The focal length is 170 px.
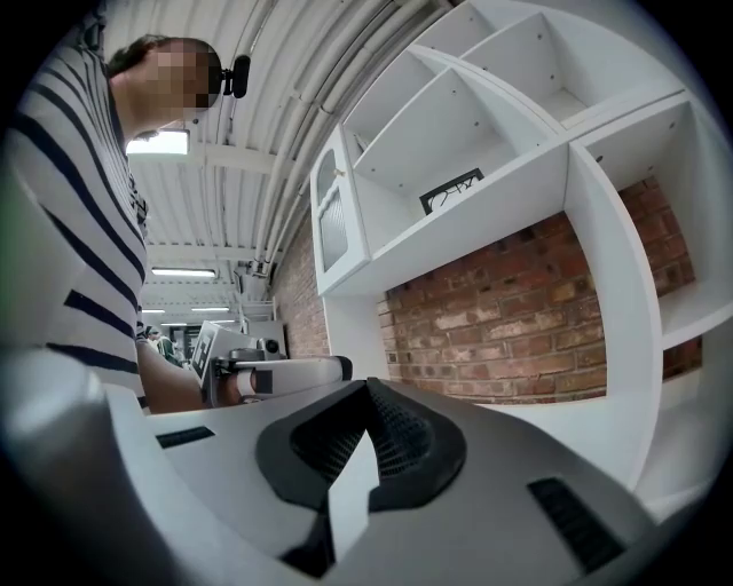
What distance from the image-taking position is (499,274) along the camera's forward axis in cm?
42.2

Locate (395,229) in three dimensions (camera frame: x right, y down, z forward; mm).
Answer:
(84, -190, 501)

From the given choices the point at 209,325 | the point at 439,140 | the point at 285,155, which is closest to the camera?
the point at 209,325

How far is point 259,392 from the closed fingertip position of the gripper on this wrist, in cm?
8.6

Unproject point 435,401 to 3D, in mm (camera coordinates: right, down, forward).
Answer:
(35, 55, 76)

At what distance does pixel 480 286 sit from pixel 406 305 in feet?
1.00

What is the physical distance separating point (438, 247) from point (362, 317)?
0.40 metres

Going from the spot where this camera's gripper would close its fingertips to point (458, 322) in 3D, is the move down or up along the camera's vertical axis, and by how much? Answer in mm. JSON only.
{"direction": "down", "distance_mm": 44}

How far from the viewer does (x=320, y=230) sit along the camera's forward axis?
620 millimetres

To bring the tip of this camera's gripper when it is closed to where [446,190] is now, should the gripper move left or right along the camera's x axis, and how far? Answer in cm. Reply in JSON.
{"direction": "right", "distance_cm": 18.5}

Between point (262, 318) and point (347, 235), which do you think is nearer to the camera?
point (347, 235)

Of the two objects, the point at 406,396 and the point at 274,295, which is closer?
the point at 406,396

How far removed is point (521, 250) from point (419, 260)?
29.1 cm

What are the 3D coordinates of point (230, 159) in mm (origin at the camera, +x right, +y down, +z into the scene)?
(-1196, -1163, 1049)

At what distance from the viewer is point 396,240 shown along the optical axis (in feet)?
1.10

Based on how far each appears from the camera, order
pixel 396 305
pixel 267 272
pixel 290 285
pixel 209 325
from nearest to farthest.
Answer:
pixel 209 325 < pixel 396 305 < pixel 290 285 < pixel 267 272

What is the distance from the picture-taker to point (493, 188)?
0.646ft

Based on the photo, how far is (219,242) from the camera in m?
2.25

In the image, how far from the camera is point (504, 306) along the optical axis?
16.23 inches

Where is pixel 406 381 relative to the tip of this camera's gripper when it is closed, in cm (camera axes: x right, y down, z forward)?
(17.1, 33.1, 58.0)

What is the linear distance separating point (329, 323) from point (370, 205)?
1.324 feet

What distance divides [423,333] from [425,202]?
18.08 inches

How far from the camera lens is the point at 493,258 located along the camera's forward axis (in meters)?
0.44

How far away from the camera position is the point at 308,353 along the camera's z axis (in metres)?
1.65

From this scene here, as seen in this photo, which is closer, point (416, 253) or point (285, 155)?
point (416, 253)

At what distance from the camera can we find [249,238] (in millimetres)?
2432

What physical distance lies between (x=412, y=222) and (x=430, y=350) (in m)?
0.47
